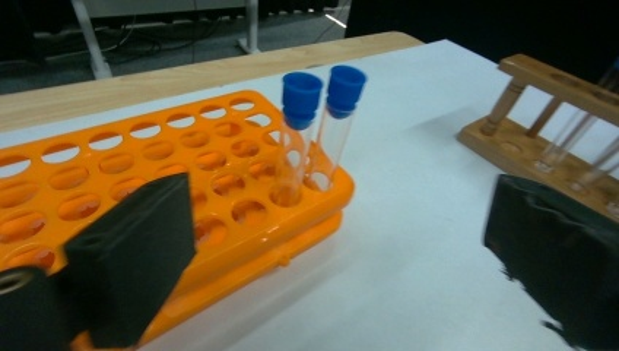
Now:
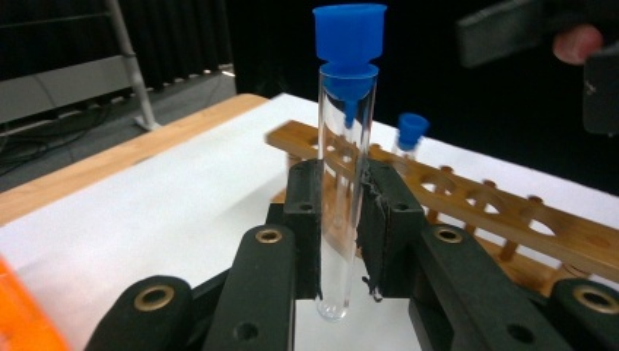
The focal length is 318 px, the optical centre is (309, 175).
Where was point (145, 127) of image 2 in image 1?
[246, 50]
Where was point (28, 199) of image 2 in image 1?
[224, 73]
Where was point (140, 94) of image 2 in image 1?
[252, 17]
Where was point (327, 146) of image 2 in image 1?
moved
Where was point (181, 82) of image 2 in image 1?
[285, 15]
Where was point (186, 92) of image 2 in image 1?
[287, 26]
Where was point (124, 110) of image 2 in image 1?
[229, 30]
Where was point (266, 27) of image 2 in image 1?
out of view
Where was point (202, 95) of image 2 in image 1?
[302, 33]
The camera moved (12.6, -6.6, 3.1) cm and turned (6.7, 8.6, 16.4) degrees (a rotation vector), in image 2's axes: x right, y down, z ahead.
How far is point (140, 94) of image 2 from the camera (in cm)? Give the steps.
In image 1: (252, 17)
Lens distortion: small
Corrected for the turn = (252, 17) rotated by (-6.7, -8.6, -16.4) degrees = (168, 83)
Disparity in x = 168 − 140 = 28 px
Pixels from centre = 168 − 309 = -141 px
Depth = (focal length × move right − pixels from centre × move ahead) ÷ disparity = (318 × 12.6 − (-141) × 3.1) ÷ 28 = (4006.8 − (-437.1)) ÷ 28 = 4443.9 ÷ 28 = 158.7 cm
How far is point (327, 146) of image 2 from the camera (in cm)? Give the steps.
In image 1: it moved, so can't triangulate
Depth ≈ 7.4 cm
